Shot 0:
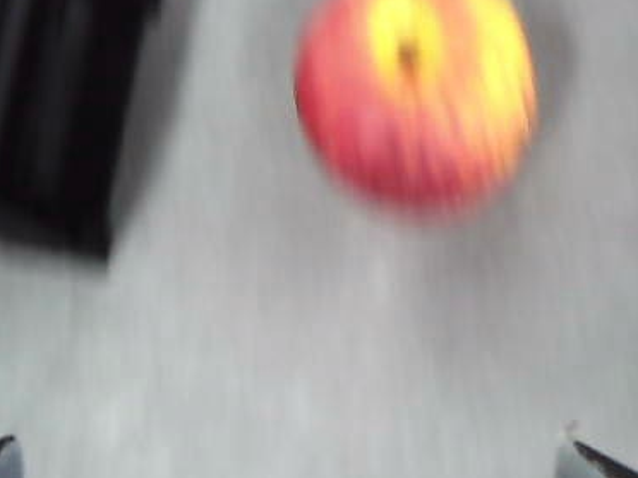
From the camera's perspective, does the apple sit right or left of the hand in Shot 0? right
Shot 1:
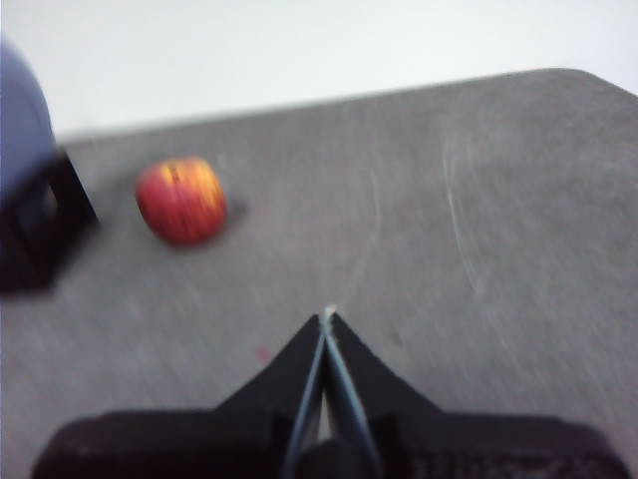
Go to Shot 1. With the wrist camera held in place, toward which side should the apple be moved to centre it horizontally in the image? right
